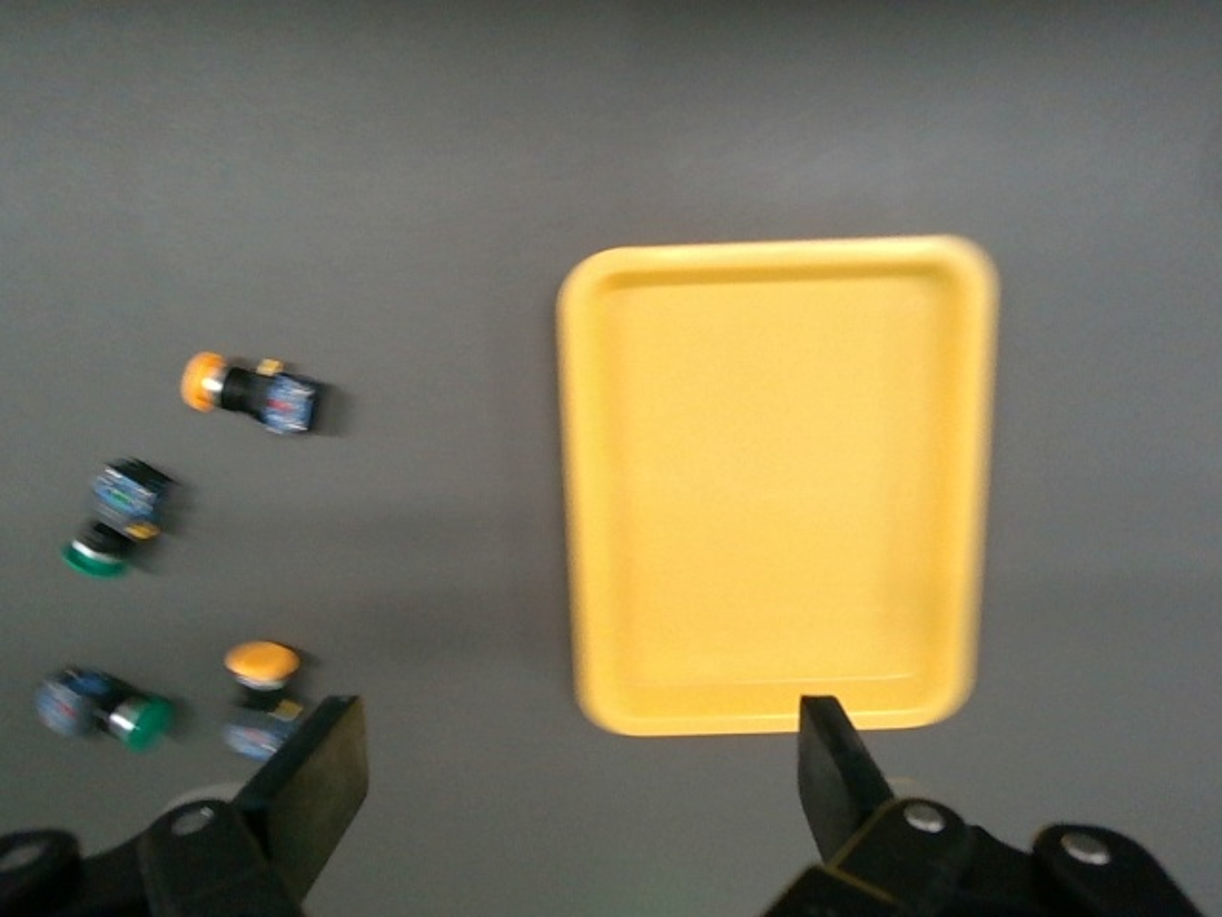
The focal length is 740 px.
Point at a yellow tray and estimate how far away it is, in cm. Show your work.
Location: (774, 480)
Edge pixels: (775, 243), (791, 732)
Span in pixels = √((791 − 775)² + (732 − 243)²) = 489 px
Actual span ≈ 33.8 cm
Depth = focal length × actual span / span in pixels = 740 × 33.8 / 489 = 51.1 cm
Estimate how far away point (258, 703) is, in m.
0.531
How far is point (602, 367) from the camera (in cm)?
49.0
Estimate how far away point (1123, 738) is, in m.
0.552
